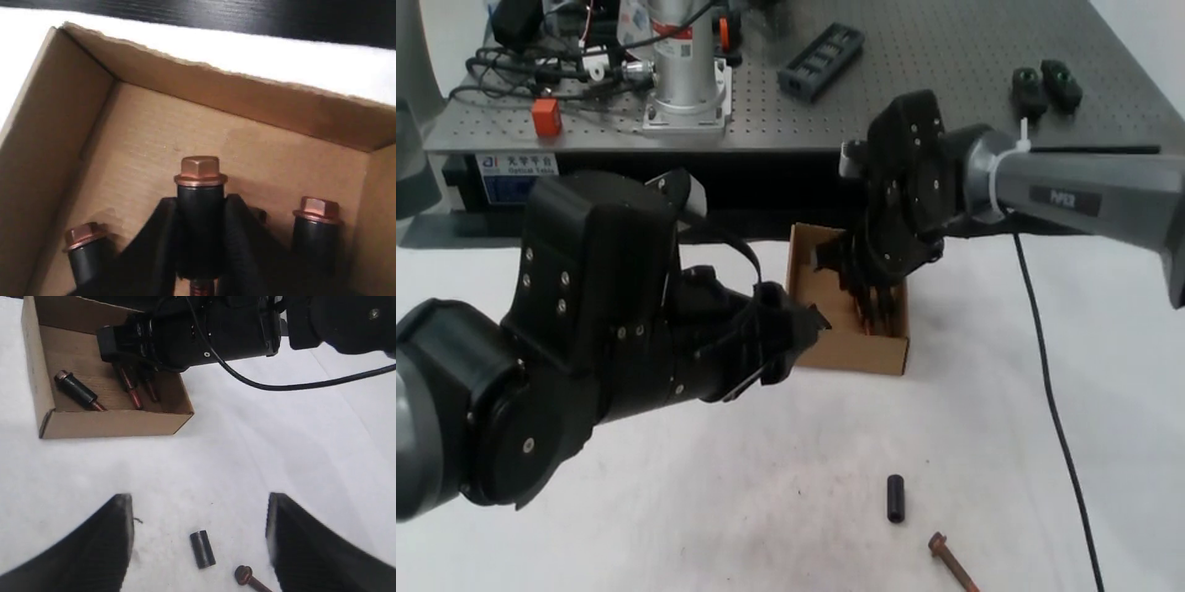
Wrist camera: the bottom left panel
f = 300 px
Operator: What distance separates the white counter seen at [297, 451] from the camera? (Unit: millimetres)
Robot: 478
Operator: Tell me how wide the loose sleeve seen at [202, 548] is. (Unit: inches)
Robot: 0.7
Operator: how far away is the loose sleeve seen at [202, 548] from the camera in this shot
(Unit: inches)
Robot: 11.6
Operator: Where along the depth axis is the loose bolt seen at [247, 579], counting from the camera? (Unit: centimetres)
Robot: 30.5
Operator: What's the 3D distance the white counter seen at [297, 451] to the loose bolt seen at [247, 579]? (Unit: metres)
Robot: 0.234
